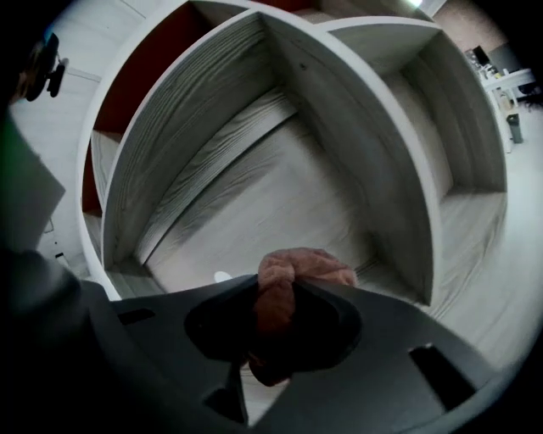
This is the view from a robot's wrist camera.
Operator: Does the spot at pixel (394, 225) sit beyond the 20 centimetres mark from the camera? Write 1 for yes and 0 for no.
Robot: 0
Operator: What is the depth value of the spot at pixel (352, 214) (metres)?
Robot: 0.190 metres, roughly.
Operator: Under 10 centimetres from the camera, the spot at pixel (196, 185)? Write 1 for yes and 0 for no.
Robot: 0
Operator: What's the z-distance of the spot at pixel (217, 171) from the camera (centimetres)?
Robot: About 19.9 centimetres.
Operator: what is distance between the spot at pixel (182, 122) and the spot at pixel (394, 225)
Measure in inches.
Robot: Around 14.8 inches.
